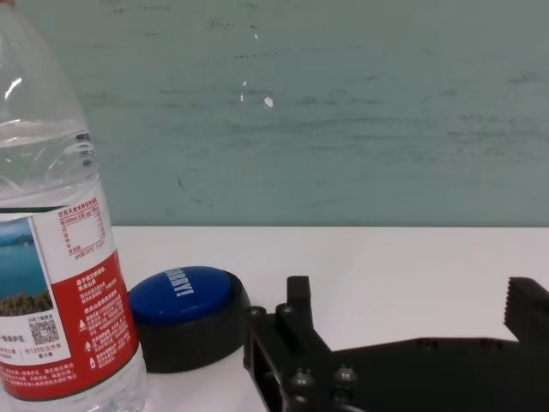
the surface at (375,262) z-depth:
16.7 inches
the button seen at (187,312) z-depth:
11.9 inches
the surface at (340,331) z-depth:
13.1 inches
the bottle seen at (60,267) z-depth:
8.6 inches
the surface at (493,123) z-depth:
17.3 inches
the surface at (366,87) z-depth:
18.0 inches
